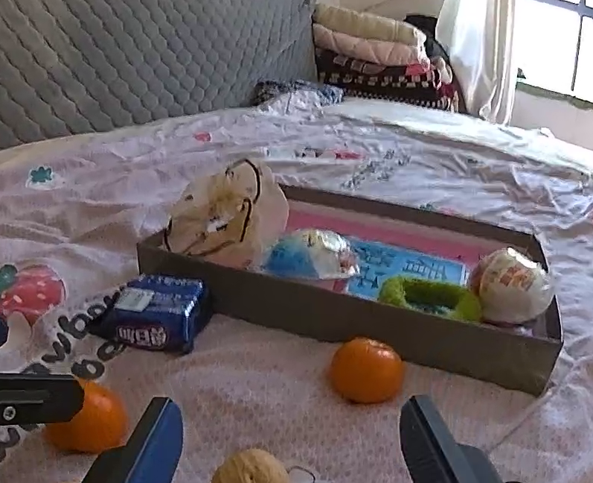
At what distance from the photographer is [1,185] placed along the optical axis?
0.50 metres

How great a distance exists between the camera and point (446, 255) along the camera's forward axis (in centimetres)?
42.8

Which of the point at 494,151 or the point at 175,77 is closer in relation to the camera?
the point at 494,151

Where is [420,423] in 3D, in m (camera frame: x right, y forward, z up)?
(0.031, 0.102, -0.044)

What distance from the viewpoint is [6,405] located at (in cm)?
12.3

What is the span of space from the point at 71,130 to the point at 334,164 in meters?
0.56

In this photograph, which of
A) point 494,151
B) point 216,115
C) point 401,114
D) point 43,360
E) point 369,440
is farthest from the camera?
point 401,114

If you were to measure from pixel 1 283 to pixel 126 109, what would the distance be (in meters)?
0.79

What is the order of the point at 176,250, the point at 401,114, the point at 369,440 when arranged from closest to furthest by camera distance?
the point at 369,440, the point at 176,250, the point at 401,114

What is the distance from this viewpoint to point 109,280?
0.33m

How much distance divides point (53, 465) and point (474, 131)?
1.45m

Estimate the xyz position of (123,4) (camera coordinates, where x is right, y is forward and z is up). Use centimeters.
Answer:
(-40.7, 93.5, 57.5)

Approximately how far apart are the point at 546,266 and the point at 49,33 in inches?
36.85

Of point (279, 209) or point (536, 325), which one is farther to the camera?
point (279, 209)

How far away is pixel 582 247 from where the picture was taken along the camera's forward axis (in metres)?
0.50

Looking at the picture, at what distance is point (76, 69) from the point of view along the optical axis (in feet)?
2.77

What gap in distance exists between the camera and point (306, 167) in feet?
2.21

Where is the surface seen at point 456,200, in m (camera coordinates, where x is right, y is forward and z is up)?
(0.222, 0.609, 0.060)

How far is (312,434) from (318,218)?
31.8cm

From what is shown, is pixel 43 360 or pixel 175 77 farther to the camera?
pixel 175 77

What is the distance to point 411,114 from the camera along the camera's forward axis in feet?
5.08

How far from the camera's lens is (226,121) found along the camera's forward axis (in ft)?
3.06

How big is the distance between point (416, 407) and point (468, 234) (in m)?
0.38
